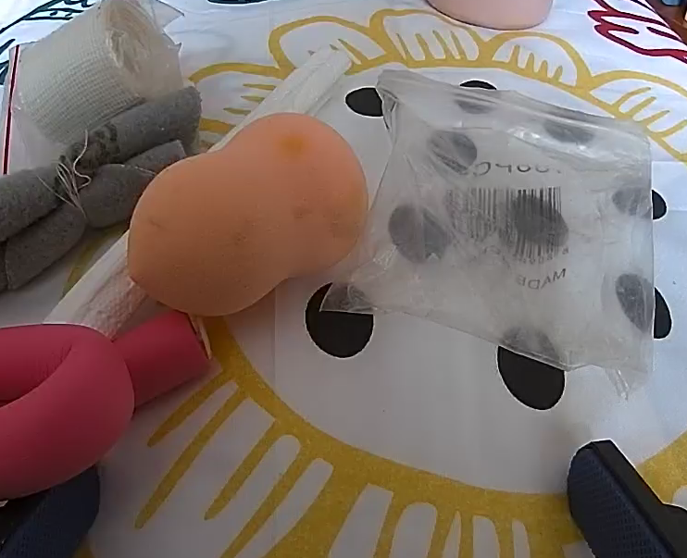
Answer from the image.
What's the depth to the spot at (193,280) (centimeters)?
approx. 10.8 centimeters

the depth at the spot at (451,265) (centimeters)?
approx. 14.3 centimeters

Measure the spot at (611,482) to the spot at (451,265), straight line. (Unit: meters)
approx. 0.070 meters

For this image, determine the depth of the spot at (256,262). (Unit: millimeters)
approx. 111 millimeters

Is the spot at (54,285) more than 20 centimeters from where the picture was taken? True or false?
false

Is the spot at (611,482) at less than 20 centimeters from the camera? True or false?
true

